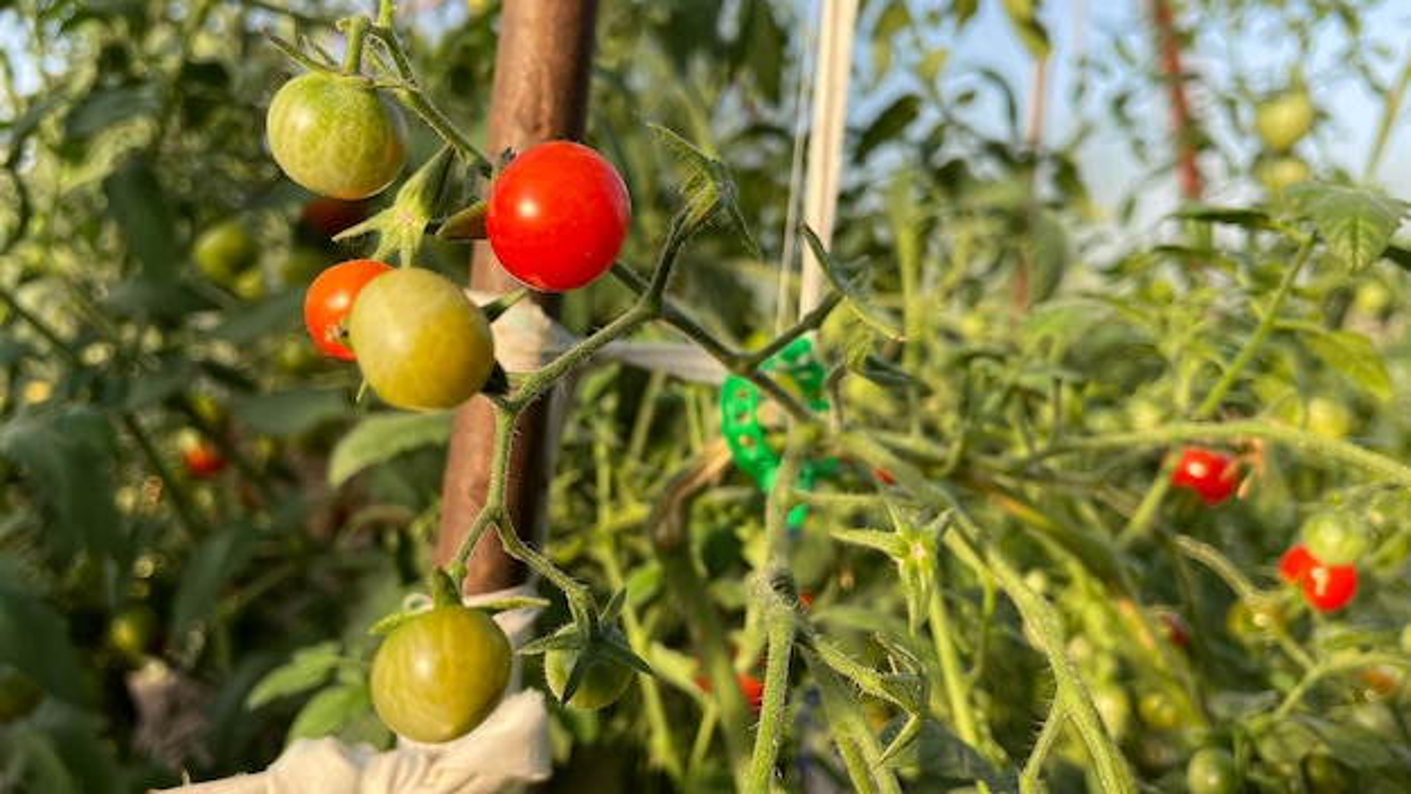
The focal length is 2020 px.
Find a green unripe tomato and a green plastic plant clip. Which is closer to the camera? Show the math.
Green unripe tomato: at (420, 341), depth ≈ 29.2 cm
Green plastic plant clip: at (751, 427), depth ≈ 47.5 cm
Comparison: 29.2 < 47.5
Answer: green unripe tomato
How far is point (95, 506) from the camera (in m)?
0.552
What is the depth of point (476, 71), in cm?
70.0
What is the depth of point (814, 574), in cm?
56.9
